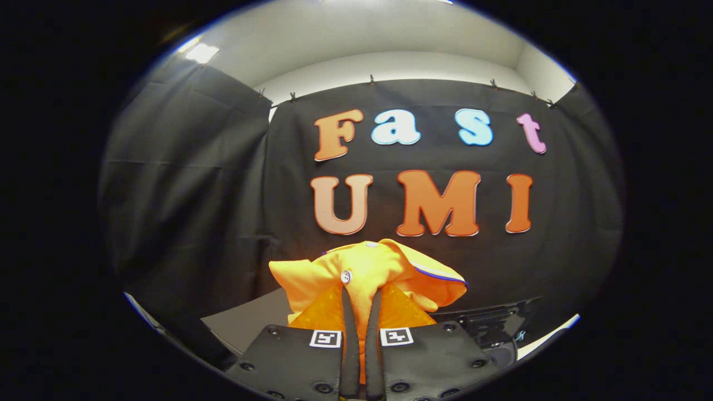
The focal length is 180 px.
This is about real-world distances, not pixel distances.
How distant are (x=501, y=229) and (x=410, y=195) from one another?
488 millimetres

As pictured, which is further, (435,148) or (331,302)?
(435,148)

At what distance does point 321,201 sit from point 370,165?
1.024 feet

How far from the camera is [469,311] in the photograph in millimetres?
611

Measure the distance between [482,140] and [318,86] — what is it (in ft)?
3.648

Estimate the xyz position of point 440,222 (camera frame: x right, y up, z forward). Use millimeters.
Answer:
(343, -98, 727)

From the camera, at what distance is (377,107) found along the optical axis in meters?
0.845

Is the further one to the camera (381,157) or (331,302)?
(381,157)

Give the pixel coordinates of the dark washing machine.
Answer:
(490, 328)

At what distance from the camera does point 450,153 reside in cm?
73.5

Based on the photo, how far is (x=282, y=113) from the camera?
0.909 m

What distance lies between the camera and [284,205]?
88.4 centimetres

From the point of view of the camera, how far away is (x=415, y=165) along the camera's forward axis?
2.539 feet

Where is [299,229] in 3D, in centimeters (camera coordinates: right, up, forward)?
(-33.0, -16.0, 90.3)

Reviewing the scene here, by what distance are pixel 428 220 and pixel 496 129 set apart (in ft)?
2.267

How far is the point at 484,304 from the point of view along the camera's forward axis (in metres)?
0.593

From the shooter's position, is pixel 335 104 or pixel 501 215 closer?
pixel 501 215

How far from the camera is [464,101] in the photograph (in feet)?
2.354
